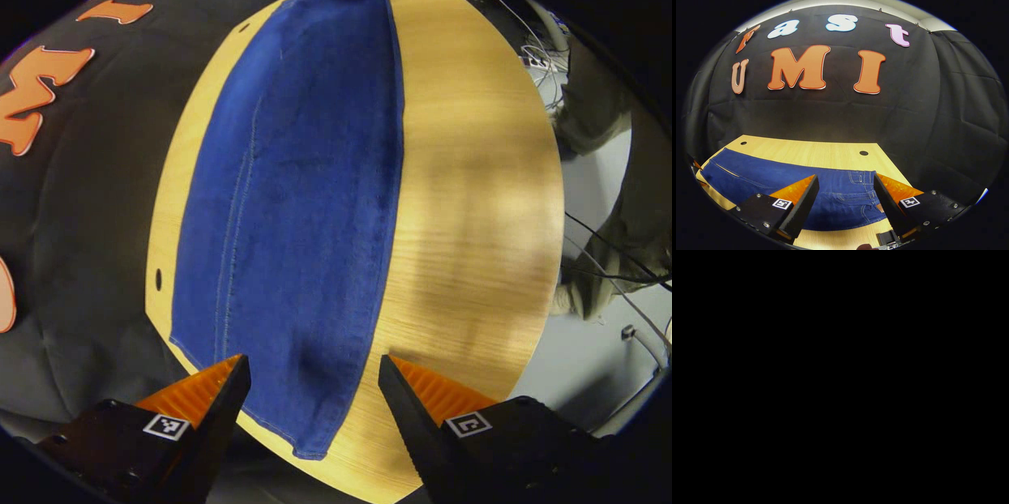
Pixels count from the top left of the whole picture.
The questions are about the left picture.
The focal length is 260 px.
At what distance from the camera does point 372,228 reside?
0.589 ft

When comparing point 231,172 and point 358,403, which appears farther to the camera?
point 231,172

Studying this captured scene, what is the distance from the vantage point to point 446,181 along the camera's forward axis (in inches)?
5.93

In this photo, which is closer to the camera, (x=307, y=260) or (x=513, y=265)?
(x=513, y=265)

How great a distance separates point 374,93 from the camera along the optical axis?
0.180 metres

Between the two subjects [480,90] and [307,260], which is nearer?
[480,90]

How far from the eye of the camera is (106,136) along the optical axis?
0.332 m

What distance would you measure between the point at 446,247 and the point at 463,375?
93 mm

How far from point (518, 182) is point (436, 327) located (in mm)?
114

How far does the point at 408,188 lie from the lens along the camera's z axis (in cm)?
16.6

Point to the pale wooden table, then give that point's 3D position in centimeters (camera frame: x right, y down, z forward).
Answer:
(483, 225), at (8.8, -1.8, 13.7)

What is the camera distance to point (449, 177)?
0.149 metres

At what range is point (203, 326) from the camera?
326 millimetres

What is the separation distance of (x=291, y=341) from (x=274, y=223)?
12.6cm

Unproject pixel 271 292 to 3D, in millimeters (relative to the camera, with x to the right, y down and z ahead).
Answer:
(-60, 43, 238)

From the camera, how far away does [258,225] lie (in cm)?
25.9

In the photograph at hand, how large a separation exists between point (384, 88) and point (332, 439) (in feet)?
1.171

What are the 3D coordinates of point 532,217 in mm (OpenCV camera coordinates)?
(115, -22, 118)

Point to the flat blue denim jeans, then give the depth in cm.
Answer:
[286,225], 23.2 cm
